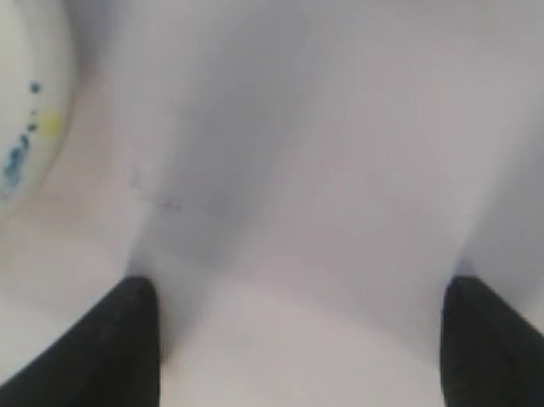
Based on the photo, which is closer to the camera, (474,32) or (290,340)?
(474,32)

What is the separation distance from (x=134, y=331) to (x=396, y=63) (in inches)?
2.20

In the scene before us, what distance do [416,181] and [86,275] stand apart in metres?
0.059

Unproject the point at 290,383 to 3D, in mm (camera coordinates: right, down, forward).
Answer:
(3, 32, 131)

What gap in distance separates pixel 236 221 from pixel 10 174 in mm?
36

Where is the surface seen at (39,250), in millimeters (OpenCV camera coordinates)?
(-40, 8, 123)

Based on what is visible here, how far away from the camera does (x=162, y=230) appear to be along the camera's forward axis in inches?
4.76

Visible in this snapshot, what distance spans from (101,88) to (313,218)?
0.041m

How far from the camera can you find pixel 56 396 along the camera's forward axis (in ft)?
0.275

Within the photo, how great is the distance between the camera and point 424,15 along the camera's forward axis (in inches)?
4.13

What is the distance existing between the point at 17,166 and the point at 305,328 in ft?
0.182

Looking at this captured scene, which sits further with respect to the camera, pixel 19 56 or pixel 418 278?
pixel 418 278

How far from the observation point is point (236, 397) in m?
0.133

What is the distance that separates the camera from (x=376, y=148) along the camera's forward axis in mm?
113

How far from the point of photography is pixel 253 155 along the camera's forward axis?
11.5 cm

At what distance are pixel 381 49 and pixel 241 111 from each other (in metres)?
0.024

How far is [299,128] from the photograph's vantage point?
0.113 meters

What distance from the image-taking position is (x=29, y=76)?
10.1 centimetres

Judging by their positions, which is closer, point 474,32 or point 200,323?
point 474,32

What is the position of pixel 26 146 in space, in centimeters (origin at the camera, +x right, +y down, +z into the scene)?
(-3.5, -0.8, 10.3)

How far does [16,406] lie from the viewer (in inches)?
3.22
